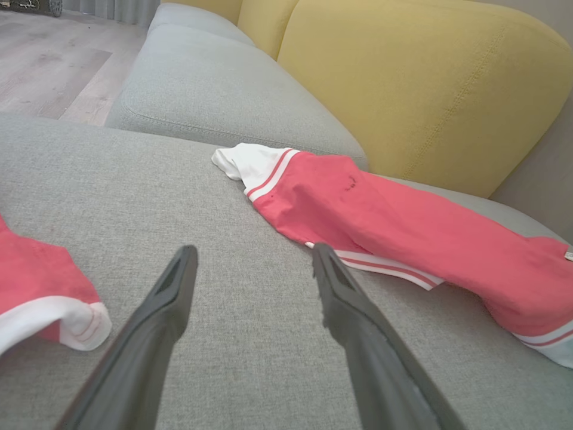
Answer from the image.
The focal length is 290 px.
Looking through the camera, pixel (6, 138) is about 250 mm away.
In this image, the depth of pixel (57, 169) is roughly 232 mm.
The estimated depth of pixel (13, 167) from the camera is 217 mm.
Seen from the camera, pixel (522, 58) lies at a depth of 564 mm.
